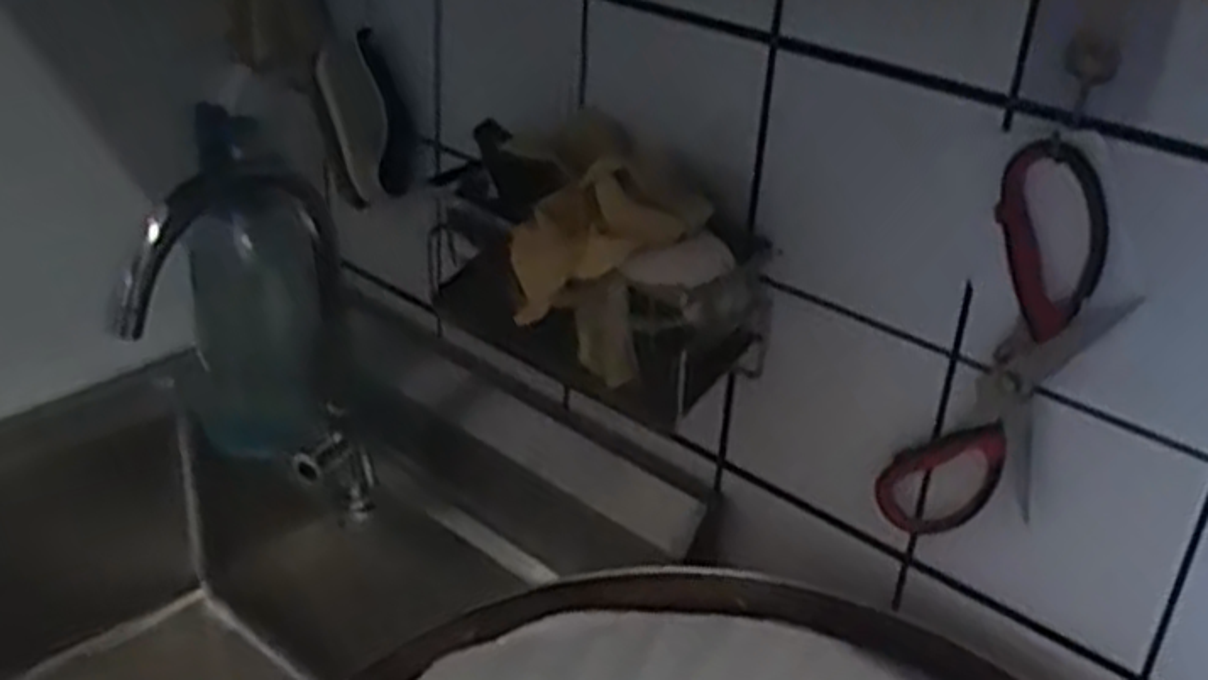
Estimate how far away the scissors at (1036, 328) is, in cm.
65.7
